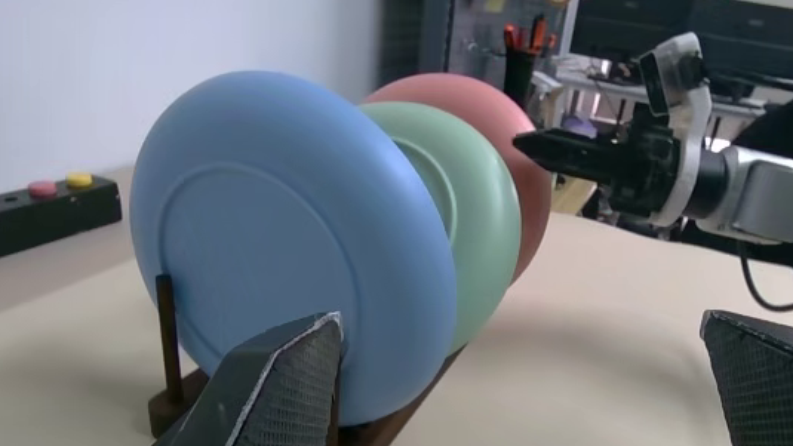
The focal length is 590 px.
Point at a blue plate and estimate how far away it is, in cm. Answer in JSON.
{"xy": [282, 211], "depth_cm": 24.1}
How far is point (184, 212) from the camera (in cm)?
25.7
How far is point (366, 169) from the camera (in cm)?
23.3
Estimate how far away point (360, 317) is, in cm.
25.1
